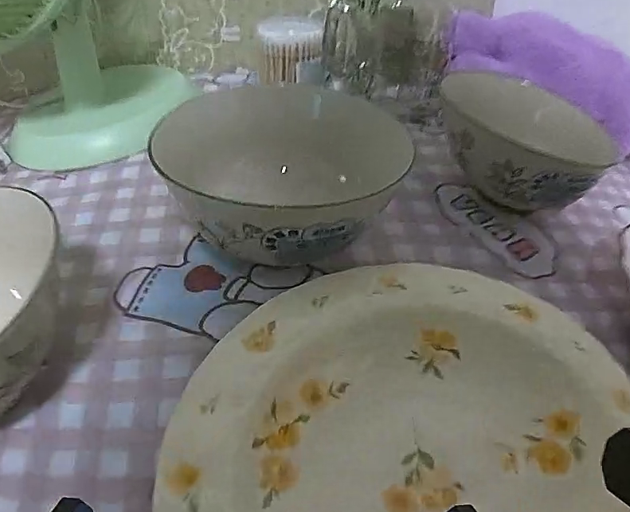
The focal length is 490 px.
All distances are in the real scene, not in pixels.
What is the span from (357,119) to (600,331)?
0.594ft

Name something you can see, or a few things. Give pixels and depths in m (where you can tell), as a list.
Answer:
- glass jar (394, 24)
- purple plush (561, 72): 0.377 m

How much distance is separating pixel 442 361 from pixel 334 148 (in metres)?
0.132

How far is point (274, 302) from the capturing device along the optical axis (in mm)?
200

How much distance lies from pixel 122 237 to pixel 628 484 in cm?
27.4

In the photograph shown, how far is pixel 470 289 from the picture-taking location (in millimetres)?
214

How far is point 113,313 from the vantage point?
233mm

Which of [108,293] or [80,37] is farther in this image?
[80,37]

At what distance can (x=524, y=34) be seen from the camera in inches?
15.38

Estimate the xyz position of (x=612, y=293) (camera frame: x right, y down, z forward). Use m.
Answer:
(0.192, 0.013, 0.275)

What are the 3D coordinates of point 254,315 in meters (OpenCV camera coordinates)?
(-0.024, 0.024, 0.194)

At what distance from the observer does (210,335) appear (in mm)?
226

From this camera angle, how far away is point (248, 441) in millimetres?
160

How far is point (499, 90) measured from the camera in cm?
33.1

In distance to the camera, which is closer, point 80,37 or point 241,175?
point 241,175

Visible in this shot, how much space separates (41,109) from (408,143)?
1.064 feet

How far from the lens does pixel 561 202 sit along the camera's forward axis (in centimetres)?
28.1
